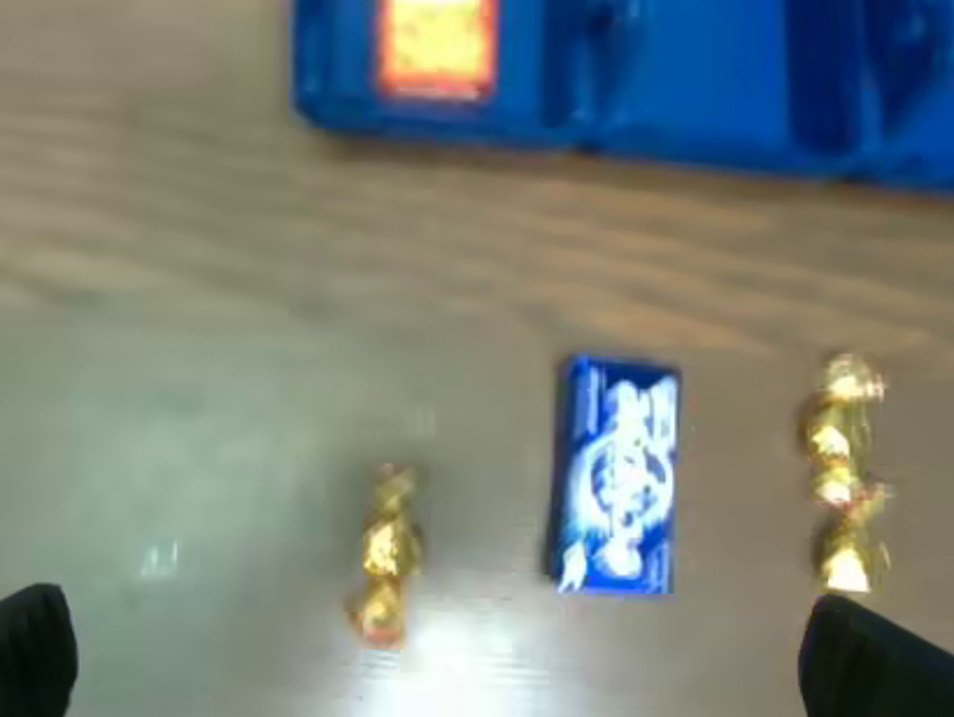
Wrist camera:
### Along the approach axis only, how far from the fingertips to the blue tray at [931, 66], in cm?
roughly 18.6 centimeters

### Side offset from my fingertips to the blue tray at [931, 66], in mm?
145 millimeters right

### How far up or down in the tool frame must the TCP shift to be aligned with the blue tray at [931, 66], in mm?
53 millimeters up

